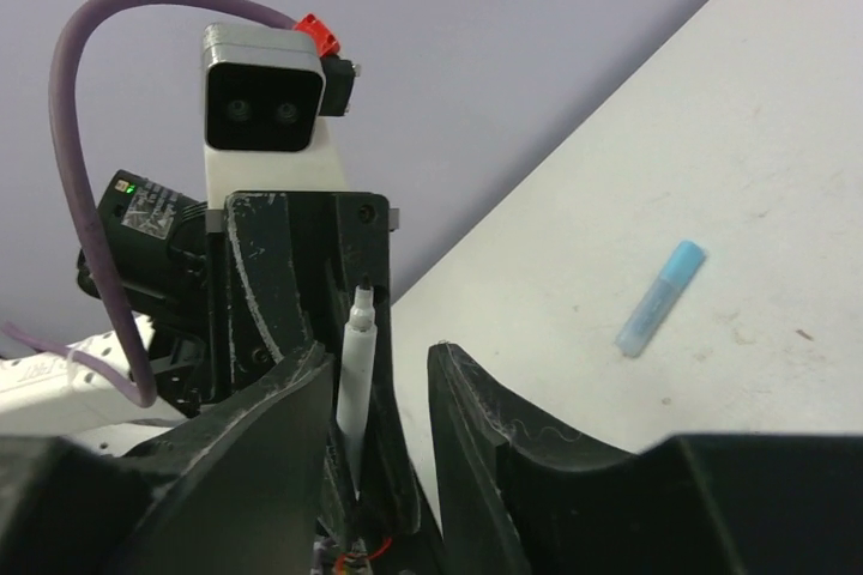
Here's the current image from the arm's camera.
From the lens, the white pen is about 14.9 cm away.
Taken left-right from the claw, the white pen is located 0.5 cm to the left.
